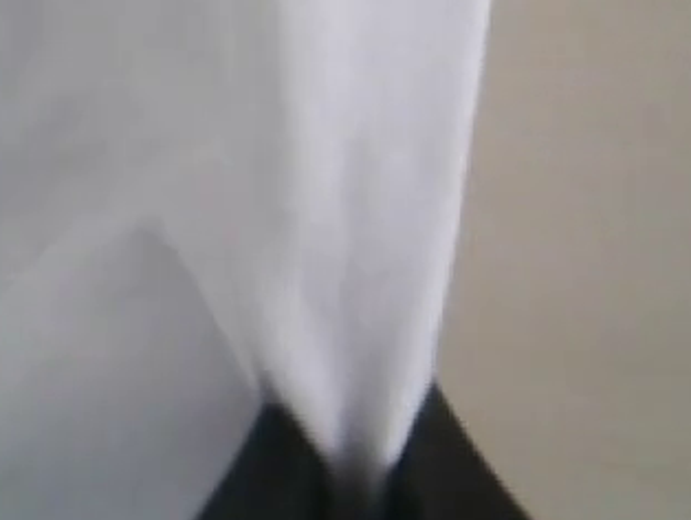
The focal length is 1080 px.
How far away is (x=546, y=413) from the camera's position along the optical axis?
0.175 metres

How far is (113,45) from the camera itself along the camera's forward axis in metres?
0.178

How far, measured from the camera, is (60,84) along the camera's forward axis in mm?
186

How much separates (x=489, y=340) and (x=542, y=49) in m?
0.048

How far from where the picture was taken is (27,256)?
201 mm

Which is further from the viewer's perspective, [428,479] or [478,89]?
[478,89]

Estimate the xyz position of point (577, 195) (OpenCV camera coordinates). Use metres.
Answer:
(0.034, -0.010, 0.159)

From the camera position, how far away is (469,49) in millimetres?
157

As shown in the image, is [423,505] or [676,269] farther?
[676,269]

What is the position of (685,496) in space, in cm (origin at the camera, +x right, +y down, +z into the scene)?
(5.2, 3.6, 17.0)

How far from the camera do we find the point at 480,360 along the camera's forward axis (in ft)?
0.579

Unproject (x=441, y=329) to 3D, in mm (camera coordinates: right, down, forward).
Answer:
(16, 11, 177)

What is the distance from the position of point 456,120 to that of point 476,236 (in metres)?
0.019

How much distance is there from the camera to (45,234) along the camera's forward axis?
19.8 cm

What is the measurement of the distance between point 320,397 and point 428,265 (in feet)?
0.208

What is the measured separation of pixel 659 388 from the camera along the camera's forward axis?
16.5 centimetres

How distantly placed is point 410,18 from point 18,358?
0.335 ft

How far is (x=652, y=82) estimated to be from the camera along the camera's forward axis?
5.81 inches

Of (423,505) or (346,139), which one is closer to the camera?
(423,505)

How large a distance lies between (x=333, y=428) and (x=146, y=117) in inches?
3.59

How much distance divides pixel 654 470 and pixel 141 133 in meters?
0.098
